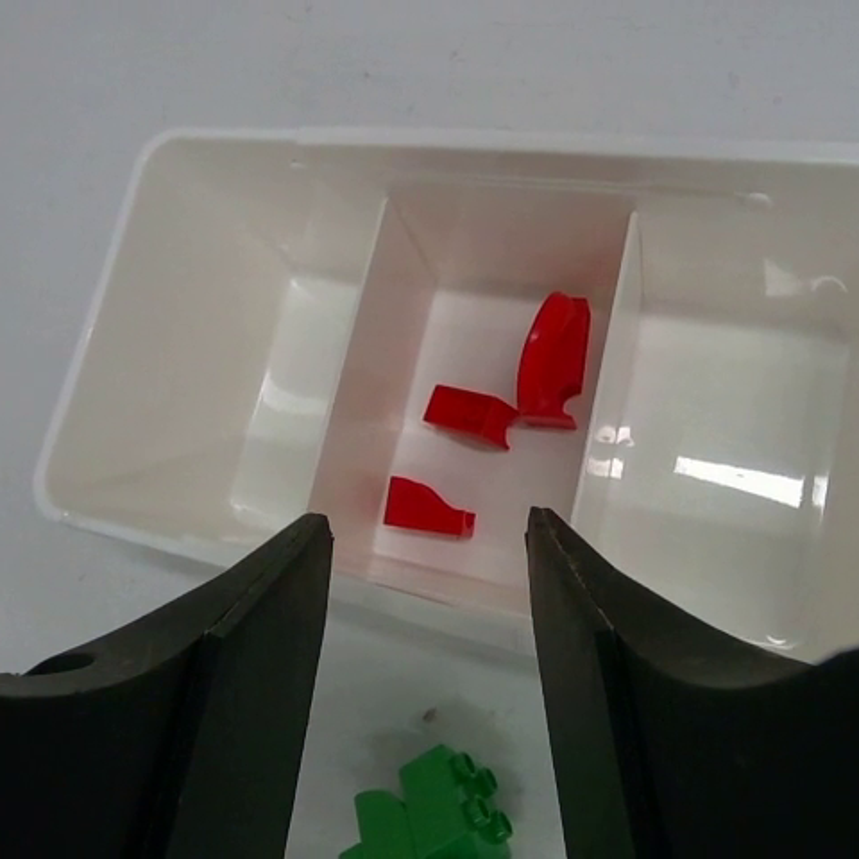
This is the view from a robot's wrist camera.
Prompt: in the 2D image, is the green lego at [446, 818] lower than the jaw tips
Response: Yes.

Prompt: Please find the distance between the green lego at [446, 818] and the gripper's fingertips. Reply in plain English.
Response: Distance from the fingertips to the green lego at [446, 818]: 0.126 m.

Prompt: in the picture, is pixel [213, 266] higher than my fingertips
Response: Yes.

